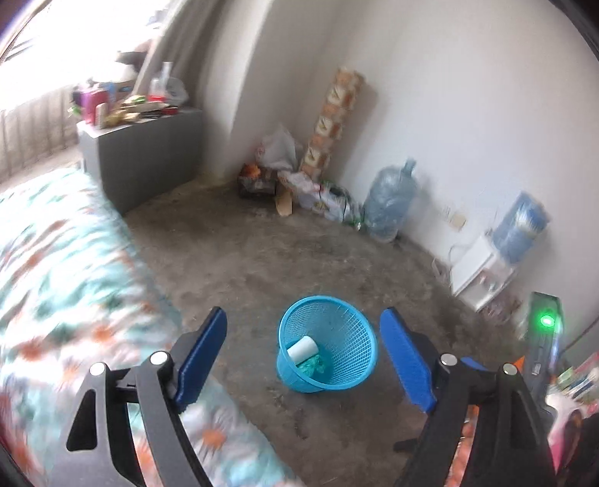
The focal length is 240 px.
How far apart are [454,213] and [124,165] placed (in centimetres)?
171.7

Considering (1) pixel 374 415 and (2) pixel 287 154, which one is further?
(2) pixel 287 154

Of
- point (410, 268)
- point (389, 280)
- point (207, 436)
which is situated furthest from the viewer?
point (410, 268)

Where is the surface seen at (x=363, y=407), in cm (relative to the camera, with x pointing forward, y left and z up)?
(59.3, -19.9, -51.0)

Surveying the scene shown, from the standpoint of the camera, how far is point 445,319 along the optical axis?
997 mm

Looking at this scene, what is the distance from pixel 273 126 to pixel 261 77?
1.152ft

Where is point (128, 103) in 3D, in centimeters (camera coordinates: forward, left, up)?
(66.5, 71.6, 59.4)

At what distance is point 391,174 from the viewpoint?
114.5 centimetres

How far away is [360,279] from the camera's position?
1013 mm

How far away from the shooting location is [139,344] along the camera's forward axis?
14.0 centimetres

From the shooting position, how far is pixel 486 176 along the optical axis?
101.6cm

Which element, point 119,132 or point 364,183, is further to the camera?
point 364,183

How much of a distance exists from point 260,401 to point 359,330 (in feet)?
1.110

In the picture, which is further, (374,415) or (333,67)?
(333,67)

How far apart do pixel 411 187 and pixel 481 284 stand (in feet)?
2.339

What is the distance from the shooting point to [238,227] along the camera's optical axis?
1.013 meters

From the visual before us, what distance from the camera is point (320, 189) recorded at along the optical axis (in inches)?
50.29

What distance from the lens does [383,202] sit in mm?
1190

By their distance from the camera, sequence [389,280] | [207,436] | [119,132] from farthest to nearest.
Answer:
[389,280] > [119,132] > [207,436]

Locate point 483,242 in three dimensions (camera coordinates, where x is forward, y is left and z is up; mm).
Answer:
(1080, -1075, 19)

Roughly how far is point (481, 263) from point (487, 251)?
76mm

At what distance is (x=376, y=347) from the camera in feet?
1.761

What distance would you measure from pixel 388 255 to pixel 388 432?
89.5 cm
